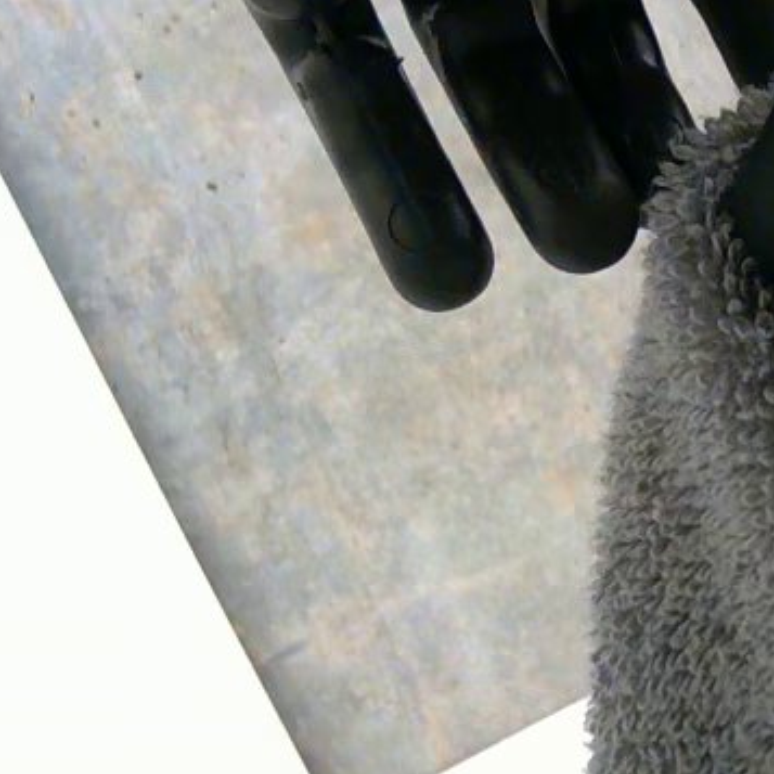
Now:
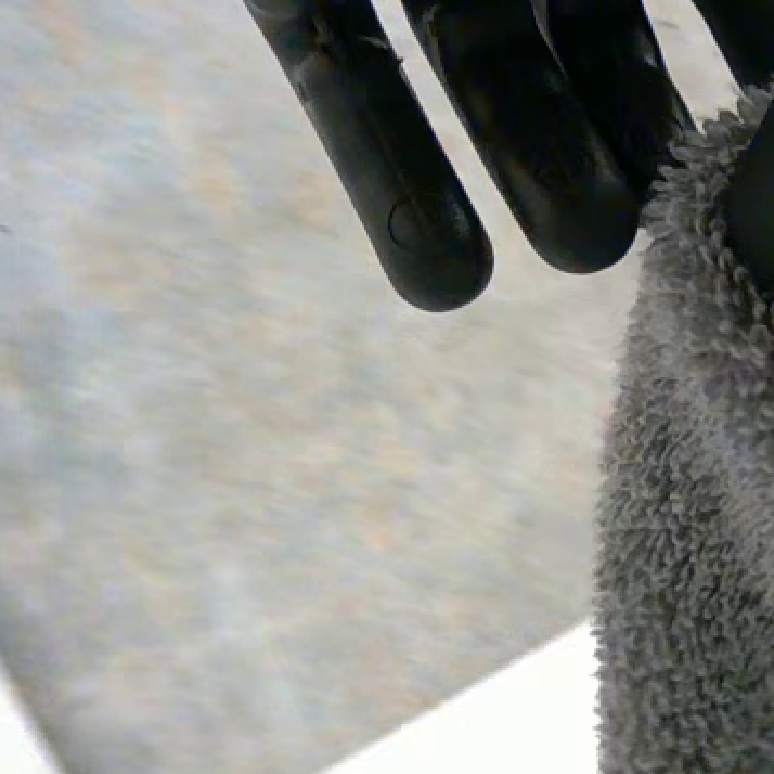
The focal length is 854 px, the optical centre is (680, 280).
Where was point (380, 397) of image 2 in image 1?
[568, 358]
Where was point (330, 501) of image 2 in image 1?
[519, 463]
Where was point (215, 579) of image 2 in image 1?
[411, 536]
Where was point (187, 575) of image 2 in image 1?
[385, 530]
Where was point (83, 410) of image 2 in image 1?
[289, 366]
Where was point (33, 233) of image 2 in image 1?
[243, 191]
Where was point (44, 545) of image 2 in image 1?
[257, 495]
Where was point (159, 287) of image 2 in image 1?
[356, 244]
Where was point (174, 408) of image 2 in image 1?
[371, 365]
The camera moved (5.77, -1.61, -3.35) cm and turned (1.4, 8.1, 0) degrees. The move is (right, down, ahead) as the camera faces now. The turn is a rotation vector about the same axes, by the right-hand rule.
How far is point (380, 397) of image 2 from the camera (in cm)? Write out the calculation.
In image 1: (568, 358)
Lens distortion: small
With the camera's turn undone = (568, 358) rotated by (-1.4, -8.1, 0) degrees = (442, 382)
Shift in x = 442 − 380 = 62 px
Pixels from centre = 442 − 680 = -238 px
Depth = (focal length × move right − pixels from centre × move ahead) / shift = (854 × 5.77 − (-238) × (-3.35)) / 62 = (4927.58 − 797.3) / 62 = 4130.28 / 62 = 66.6 cm
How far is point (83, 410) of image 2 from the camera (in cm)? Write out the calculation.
In image 1: (289, 366)
Lens distortion: too large to triangulate
Depth ≈ 61.0 cm
